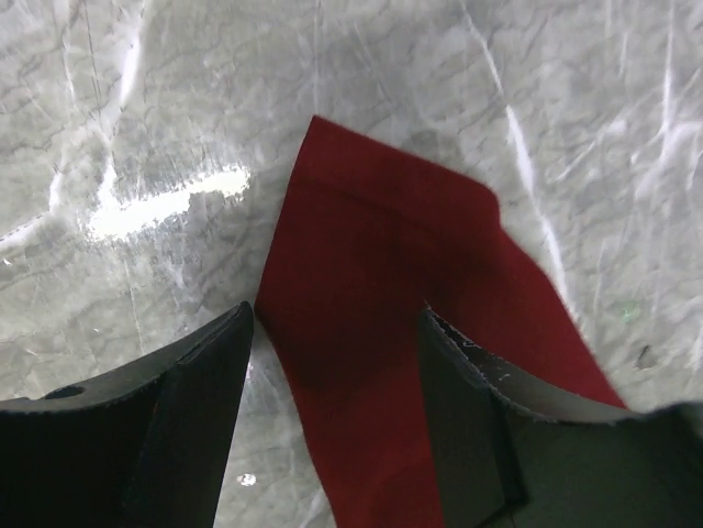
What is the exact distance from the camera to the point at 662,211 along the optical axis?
0.172m

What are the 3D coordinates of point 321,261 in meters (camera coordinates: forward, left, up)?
(0.155, 0.010, 0.002)

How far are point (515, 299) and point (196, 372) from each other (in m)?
0.123

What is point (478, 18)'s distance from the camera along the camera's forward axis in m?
0.143

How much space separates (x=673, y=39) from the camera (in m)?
0.155

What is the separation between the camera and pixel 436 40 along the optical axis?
143 mm

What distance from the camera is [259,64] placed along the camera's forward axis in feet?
0.450

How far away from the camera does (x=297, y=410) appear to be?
16.9 cm

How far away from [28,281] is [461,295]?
0.500 ft

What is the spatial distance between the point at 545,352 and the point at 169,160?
160 millimetres

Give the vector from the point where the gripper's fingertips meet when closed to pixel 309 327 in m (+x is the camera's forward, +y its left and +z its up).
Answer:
(0.010, 0.009, -0.005)

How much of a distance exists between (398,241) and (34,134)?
12.3cm

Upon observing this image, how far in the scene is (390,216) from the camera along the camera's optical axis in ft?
0.505

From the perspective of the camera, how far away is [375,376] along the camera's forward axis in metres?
0.168

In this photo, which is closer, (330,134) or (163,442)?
(163,442)

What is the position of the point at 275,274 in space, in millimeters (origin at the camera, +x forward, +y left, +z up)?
(154, 27, -3)

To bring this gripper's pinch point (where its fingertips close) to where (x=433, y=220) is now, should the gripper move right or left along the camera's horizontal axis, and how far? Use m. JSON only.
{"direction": "right", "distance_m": 0.036}

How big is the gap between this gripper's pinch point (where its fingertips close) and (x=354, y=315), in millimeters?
14

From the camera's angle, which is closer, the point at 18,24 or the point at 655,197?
the point at 18,24

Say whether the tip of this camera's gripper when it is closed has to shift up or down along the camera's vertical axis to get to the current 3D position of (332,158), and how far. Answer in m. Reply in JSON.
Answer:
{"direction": "up", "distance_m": 0.055}

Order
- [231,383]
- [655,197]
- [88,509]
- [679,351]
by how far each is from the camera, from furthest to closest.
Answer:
[679,351]
[655,197]
[231,383]
[88,509]

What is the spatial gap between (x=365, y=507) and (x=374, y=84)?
16.8 centimetres

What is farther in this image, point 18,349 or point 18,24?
point 18,349

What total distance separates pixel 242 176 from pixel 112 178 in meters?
0.041

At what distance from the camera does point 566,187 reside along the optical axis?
6.41 inches

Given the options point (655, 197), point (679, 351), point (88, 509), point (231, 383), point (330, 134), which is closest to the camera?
point (88, 509)

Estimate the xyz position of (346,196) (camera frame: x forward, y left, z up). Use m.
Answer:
(0.151, 0.001, 0.025)
